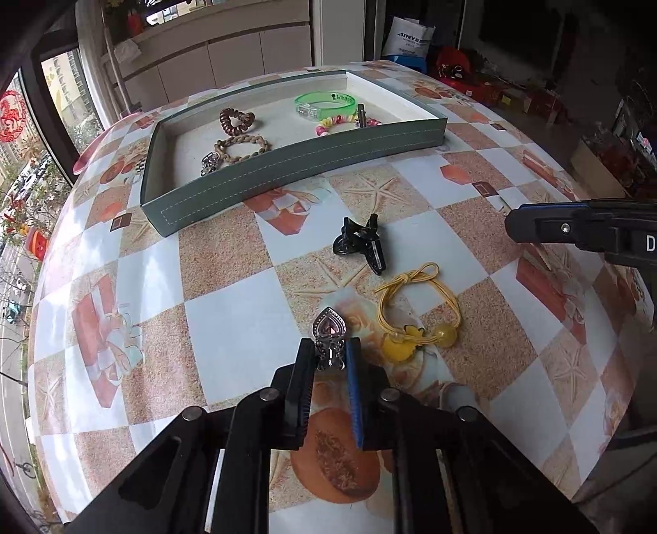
Need to know the nearer one: the point at (472, 250) or the point at (232, 76).
[A] the point at (232, 76) [B] the point at (472, 250)
[B] the point at (472, 250)
Okay, the point at (313, 430) versus the point at (140, 222): which one's closer to the camera?
[A] the point at (313, 430) [B] the point at (140, 222)
[A] the point at (313, 430)
Could you tell me how far apart the point at (472, 250) and the point at (516, 376) really are?
[A] 23 mm [B] 93 mm [C] 46 mm
[B] 93 mm
In three-dimensional space, how far apart are the point at (140, 222) and the point at (313, 430)?
[A] 218 mm [B] 416 mm [C] 794 mm
[A] 218 mm
Determine whether the point at (193, 286) is located at a distance greater than 90 mm from the camera.
[A] Yes [B] No
[A] Yes
From the camera's point of view, is the point at (516, 376) more than 260 mm away?
[A] Yes [B] No
[B] No
What is the depth value of the point at (210, 158)?
[A] 115 mm [B] 204 mm
[B] 204 mm
